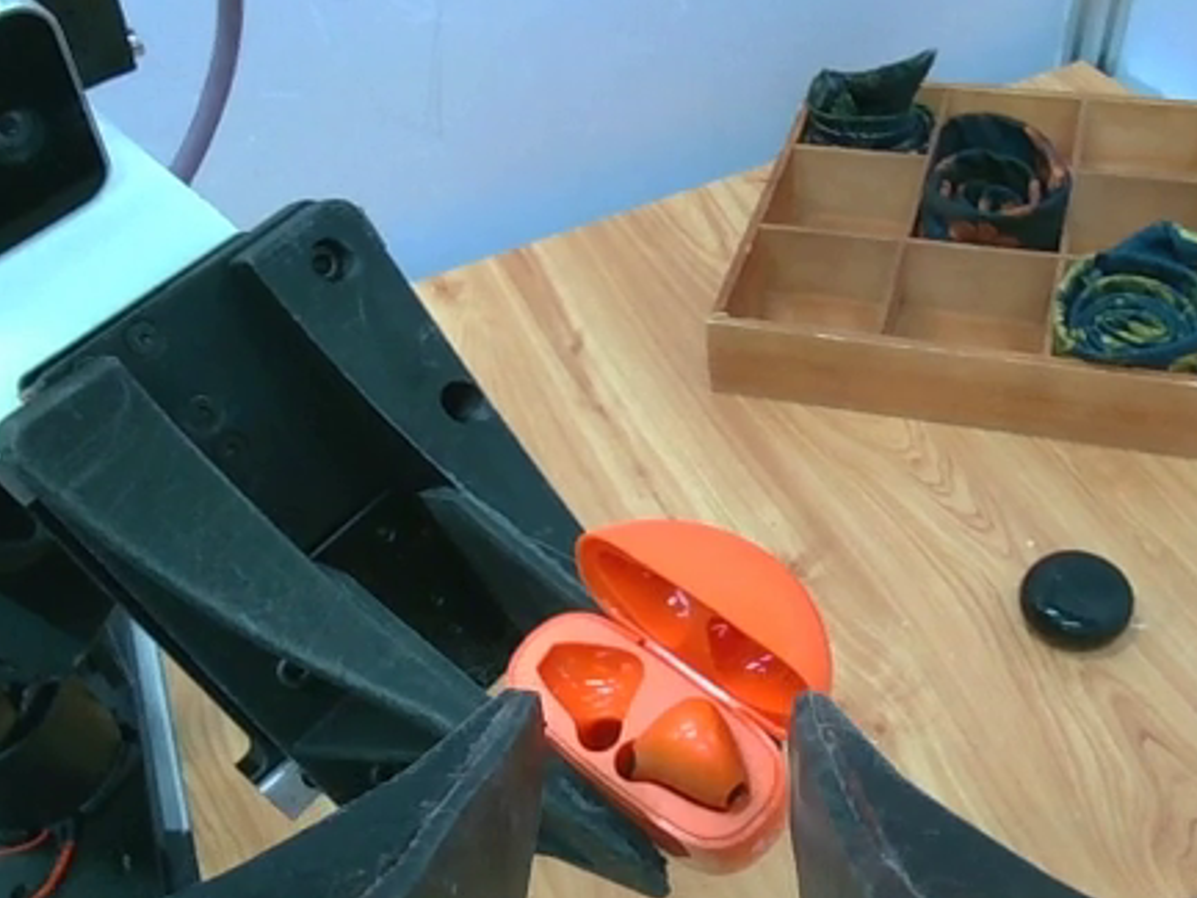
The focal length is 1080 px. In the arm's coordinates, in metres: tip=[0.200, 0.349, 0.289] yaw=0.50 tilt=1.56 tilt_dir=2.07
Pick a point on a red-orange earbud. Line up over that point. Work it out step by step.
Red-orange earbud: at (684, 752)
Going straight down, the gripper lands at: (667, 740)
Offset right in the image ≈ 0.003 m
Offset up in the image ≈ -0.001 m
Image right, in the arm's axes = (cos(yaw), sin(yaw)) = (cos(0.50), sin(0.50)) = (0.878, 0.479)
Image up, in the arm's axes = (-sin(yaw), cos(yaw)) = (-0.479, 0.878)
Move = offset right × image right + offset up × image up = 0.003 × (0.878, 0.479) + (-0.001) × (-0.479, 0.878) = (0.003, 0.001) m
Target = tip + move = (0.200, 0.349) + (0.003, 0.001) = (0.203, 0.350) m
Distance to move = √(0.003² + 0.001²) = 0.003 m
Lined up before moving (within 0.02 m)? 0.003 < 0.02, so yes
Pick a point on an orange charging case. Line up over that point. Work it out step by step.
Orange charging case: at (709, 642)
Going straight down, the gripper lands at: (667, 740)
Offset right in the image ≈ 0.005 m
Offset up in the image ≈ 0.014 m
Image right, in the arm's axes = (cos(yaw), sin(yaw)) = (cos(0.50), sin(0.50)) = (0.878, 0.479)
Image up, in the arm's axes = (-sin(yaw), cos(yaw)) = (-0.479, 0.878)
Move = offset right × image right + offset up × image up = 0.005 × (0.878, 0.479) + 0.014 × (-0.479, 0.878) = (-0.002, 0.015) m
Target = tip + move = (0.200, 0.349) + (-0.002, 0.015) = (0.198, 0.364) m
Distance to move = √((-0.002)² + 0.015²) = 0.015 m
Lined up before moving (within 0.02 m)? 0.015 < 0.02, so yes
